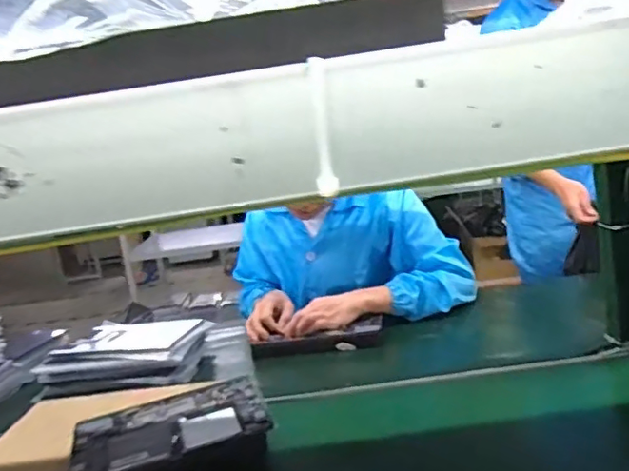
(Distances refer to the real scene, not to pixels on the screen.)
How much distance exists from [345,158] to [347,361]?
3.046ft

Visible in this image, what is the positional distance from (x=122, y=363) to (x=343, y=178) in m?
0.92

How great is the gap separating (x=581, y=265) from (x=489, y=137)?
1308mm

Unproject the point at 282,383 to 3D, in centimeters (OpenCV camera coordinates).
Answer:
(-5.8, 27.4, 110.1)

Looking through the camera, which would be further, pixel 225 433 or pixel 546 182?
pixel 546 182

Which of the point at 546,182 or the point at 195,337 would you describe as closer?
the point at 195,337

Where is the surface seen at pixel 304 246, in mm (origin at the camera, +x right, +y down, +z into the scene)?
(-22, 23, 1315)

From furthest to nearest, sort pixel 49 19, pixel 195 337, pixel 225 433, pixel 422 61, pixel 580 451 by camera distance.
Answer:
pixel 195 337 → pixel 580 451 → pixel 225 433 → pixel 49 19 → pixel 422 61

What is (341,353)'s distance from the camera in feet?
3.59

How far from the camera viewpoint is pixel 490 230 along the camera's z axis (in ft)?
9.33

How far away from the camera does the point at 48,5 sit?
0.852 ft

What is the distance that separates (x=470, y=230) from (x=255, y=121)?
2.80 m

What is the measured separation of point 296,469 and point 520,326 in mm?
550

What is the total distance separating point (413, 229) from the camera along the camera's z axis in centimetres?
122.1

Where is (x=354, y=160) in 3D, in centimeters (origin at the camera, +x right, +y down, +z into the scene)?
(1.5, -2.8, 21.2)

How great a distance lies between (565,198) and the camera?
1313 mm

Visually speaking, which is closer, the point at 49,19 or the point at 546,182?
the point at 49,19

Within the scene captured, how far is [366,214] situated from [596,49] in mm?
1057

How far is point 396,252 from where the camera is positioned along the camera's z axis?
4.057ft

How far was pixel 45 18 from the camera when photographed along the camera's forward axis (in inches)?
10.26

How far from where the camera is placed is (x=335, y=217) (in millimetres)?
1267

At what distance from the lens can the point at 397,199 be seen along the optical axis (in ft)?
3.97

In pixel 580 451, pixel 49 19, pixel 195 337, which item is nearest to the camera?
pixel 49 19
